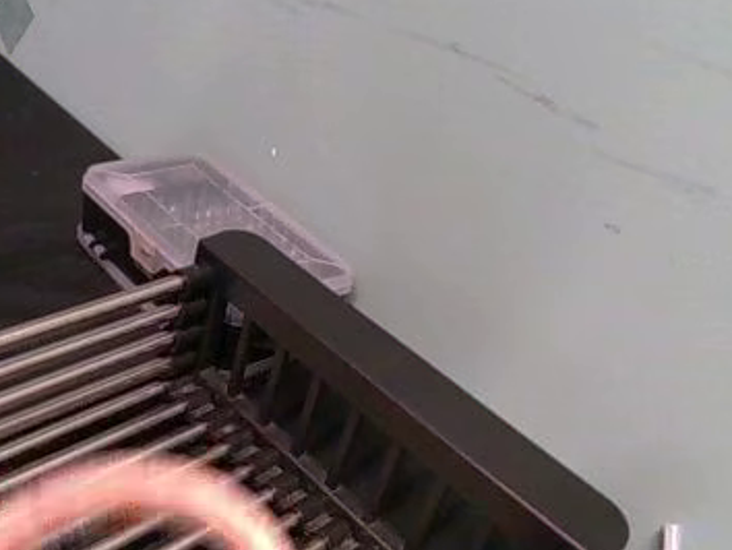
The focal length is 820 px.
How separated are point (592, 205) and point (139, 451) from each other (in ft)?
0.737

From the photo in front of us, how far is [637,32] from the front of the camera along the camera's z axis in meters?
0.335

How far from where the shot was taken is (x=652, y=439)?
36.3 cm

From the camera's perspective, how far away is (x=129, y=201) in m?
0.460

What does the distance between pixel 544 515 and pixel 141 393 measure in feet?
0.652

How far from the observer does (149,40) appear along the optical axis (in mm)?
569

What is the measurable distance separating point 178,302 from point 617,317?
7.61 inches

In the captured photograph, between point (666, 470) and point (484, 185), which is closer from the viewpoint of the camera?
point (666, 470)

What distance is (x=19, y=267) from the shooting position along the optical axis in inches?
18.20

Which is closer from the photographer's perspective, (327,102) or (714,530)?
(714,530)

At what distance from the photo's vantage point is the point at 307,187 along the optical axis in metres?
0.487

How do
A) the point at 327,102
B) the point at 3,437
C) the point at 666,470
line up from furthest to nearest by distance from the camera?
the point at 327,102 > the point at 666,470 > the point at 3,437

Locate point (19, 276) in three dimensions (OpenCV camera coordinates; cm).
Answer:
(-20.1, 0.0, 45.5)

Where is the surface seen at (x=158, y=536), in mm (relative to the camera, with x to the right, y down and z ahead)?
(-85, 107, 320)

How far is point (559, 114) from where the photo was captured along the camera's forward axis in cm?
36.5

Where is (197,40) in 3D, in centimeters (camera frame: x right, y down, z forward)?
(-11.0, -15.2, 53.2)

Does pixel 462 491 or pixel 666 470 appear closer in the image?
pixel 462 491

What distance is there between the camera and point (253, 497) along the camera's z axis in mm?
347

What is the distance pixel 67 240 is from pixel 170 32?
0.161 m

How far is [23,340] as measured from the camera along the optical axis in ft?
0.999

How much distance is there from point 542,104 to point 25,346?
0.793 feet

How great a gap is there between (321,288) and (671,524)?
0.185m

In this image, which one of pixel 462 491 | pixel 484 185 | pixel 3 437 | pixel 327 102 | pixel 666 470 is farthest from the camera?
pixel 327 102
